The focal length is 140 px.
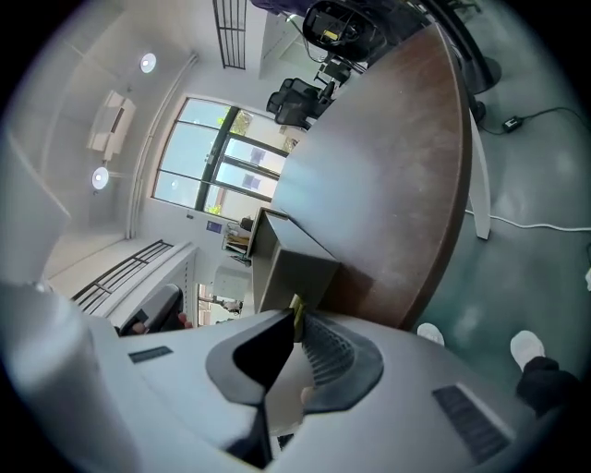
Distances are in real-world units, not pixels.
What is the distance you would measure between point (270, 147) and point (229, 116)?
176.2 centimetres

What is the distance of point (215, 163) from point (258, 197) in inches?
70.03

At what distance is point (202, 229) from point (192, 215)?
0.544 metres

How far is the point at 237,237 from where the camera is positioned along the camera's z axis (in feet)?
12.861

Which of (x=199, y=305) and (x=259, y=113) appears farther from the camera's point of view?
(x=199, y=305)

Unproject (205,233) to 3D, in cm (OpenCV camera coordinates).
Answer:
(-293.0, -15.6, 396.6)

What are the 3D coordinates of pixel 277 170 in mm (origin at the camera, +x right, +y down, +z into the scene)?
(-687, -2300, 4439)

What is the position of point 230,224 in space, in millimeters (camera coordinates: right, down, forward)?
(-2058, -404, 4014)

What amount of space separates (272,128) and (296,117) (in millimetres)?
3340

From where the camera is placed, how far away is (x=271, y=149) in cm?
416.2

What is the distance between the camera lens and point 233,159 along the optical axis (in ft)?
12.917

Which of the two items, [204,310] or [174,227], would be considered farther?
[204,310]

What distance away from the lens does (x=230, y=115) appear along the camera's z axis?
3449mm

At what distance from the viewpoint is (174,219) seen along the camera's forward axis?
11.738 feet

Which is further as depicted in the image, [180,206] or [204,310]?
[204,310]

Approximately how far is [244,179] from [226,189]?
66.1 centimetres

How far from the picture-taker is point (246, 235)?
411.1 centimetres

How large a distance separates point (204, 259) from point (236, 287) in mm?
1450

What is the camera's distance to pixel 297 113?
1.443 metres

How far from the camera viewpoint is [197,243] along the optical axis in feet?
12.969

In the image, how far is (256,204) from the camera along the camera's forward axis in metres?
4.514
